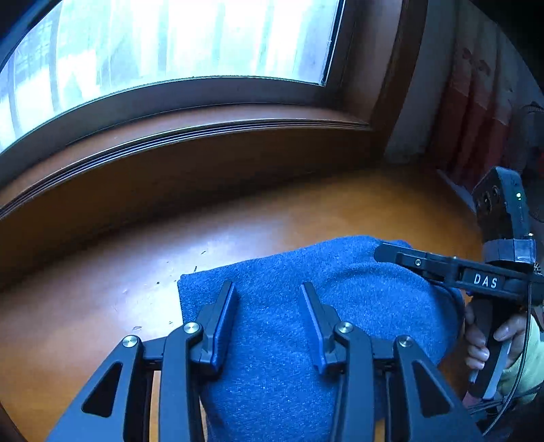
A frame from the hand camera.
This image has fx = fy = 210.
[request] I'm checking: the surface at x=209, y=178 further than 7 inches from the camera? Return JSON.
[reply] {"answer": true}
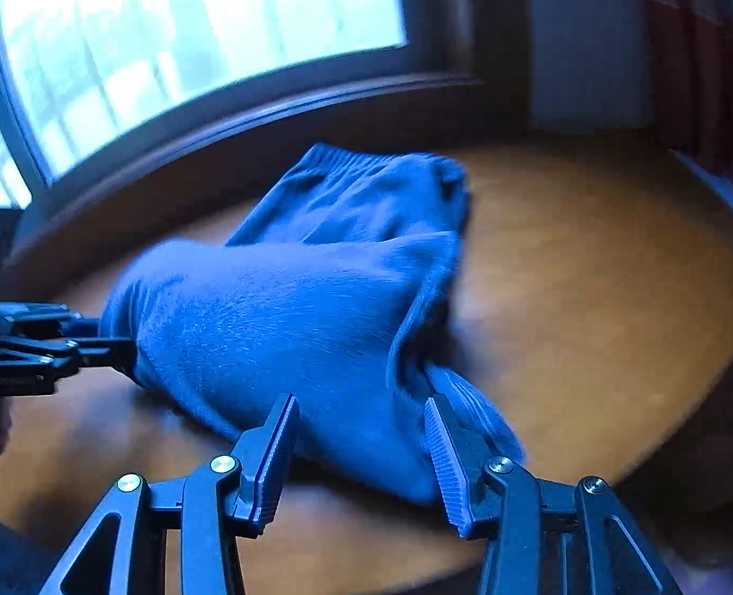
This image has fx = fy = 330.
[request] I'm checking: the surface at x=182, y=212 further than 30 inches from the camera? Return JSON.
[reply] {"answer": false}
